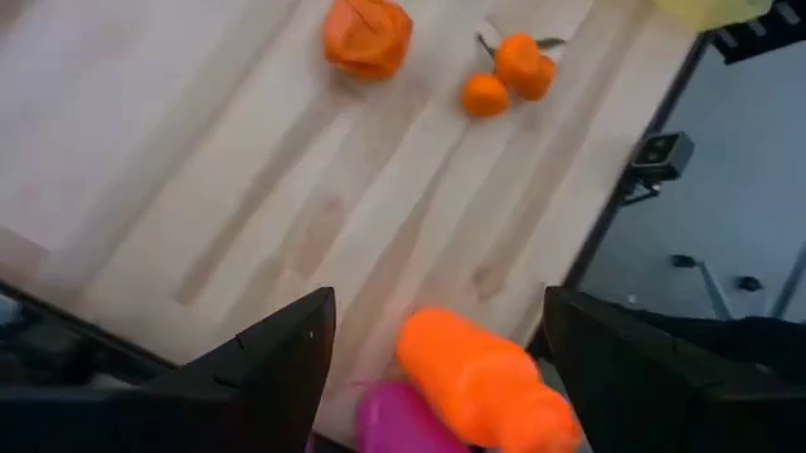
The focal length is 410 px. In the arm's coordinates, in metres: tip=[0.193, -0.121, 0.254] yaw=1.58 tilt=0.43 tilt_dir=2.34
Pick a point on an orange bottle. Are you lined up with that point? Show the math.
Orange bottle: at (474, 373)
Spot straight below the gripper: (323, 236)
Error right in the image ≈ 0.079 m
Error up in the image ≈ -0.083 m
Image right, in the arm's axes = (cos(yaw), sin(yaw)) = (cos(1.58), sin(1.58)) = (-0.009, 1.000)
Image up, in the arm's axes = (-sin(yaw), cos(yaw)) = (-1.000, -0.009)
Move = error right × image right + error up × image up = 0.079 × (-0.009, 1.000) + (-0.083) × (-1.000, -0.009) = (0.082, 0.080) m
Target = tip + move = (0.193, -0.121) + (0.082, 0.080) = (0.275, -0.041) m
Length of the move = √(0.082² + 0.080²) = 0.115 m
Lined up (within 0.02 m)? 0.115 ≥ 0.02, so no
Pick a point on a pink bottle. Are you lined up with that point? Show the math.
Pink bottle: at (401, 428)
Spot straight below the gripper: (323, 236)
Error right in the image ≈ 0.044 m
Error up in the image ≈ -0.139 m
Image right, in the arm's axes = (cos(yaw), sin(yaw)) = (cos(1.58), sin(1.58)) = (-0.009, 1.000)
Image up, in the arm's axes = (-sin(yaw), cos(yaw)) = (-1.000, -0.009)
Move = error right × image right + error up × image up = 0.044 × (-0.009, 1.000) + (-0.139) × (-1.000, -0.009) = (0.139, 0.045) m
Target = tip + move = (0.193, -0.121) + (0.139, 0.045) = (0.332, -0.076) m
Length of the move = √(0.139² + 0.045²) = 0.146 m
Lined up (within 0.02 m)? 0.146 ≥ 0.02, so no
